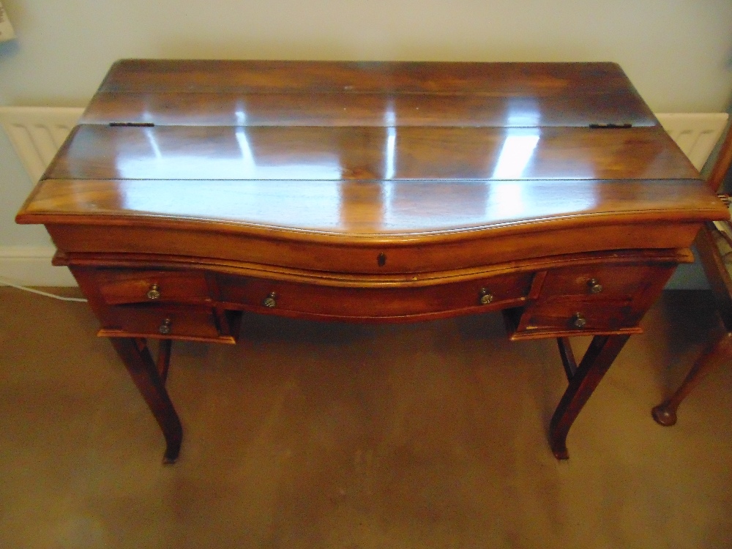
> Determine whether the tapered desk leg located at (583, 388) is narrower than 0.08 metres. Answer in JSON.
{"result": true}
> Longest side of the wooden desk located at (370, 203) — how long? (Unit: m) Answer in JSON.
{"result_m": 1.12}
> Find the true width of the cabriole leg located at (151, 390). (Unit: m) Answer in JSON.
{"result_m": 0.05}
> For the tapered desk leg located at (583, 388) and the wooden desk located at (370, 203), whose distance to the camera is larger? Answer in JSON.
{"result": "tapered desk leg"}
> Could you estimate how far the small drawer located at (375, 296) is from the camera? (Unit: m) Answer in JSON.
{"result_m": 1.17}
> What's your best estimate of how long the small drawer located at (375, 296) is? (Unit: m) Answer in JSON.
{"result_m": 0.49}
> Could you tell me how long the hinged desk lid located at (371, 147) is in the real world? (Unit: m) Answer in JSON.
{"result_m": 1.02}
